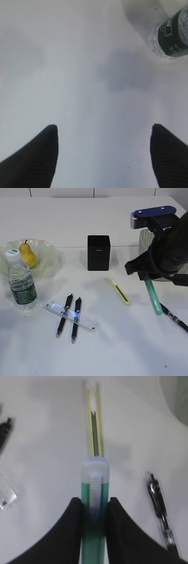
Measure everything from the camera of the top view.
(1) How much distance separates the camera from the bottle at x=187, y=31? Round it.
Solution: 9 inches.
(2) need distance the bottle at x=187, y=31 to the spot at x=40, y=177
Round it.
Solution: 8 inches.
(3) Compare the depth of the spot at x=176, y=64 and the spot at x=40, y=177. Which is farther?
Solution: The spot at x=176, y=64.
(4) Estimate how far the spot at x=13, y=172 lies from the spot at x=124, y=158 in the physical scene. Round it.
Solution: 10 inches.
